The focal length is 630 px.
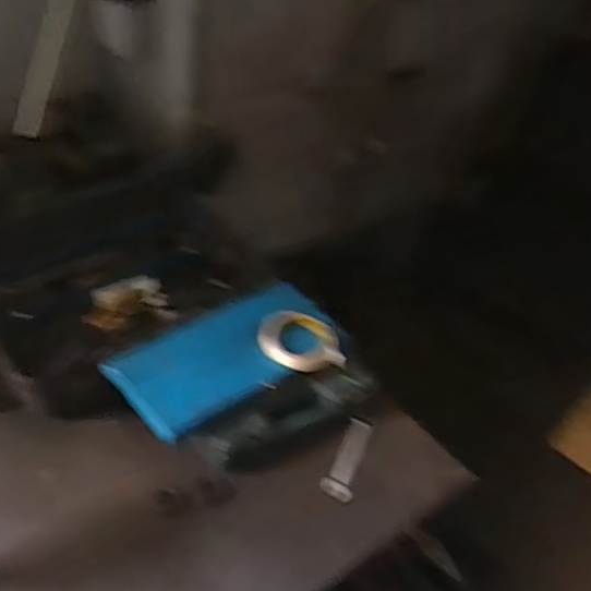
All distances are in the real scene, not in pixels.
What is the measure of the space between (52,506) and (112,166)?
0.694 metres

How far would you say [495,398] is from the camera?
2.114 metres

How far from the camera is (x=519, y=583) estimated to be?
1.948 m

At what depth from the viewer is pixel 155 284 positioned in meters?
1.050

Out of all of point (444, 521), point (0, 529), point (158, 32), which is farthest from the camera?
point (444, 521)

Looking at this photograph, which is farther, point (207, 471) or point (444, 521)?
point (444, 521)

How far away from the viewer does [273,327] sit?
91.1cm

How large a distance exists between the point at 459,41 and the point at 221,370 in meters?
1.520

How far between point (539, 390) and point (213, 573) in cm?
146.4

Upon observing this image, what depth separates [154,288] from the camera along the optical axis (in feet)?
3.431

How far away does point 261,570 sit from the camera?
2.436 ft

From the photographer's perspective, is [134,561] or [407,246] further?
[407,246]

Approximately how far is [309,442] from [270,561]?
169 millimetres

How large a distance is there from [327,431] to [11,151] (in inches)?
31.70

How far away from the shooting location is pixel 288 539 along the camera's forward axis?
775mm

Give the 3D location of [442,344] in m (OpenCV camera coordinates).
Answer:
(0.492, 0.172, 2.174)

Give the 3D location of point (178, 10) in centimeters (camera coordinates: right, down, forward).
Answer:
(-20.3, -48.2, 110.5)

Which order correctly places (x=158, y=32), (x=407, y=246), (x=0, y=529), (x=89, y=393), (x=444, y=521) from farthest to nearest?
(x=407, y=246) → (x=444, y=521) → (x=158, y=32) → (x=89, y=393) → (x=0, y=529)

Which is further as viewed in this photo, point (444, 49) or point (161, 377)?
point (444, 49)

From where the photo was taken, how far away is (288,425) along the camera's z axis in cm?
85.0

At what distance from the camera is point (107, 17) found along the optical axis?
115.2cm

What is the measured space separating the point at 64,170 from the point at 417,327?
1331 millimetres

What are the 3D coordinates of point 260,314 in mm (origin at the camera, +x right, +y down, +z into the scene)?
(-54, 31, 930)
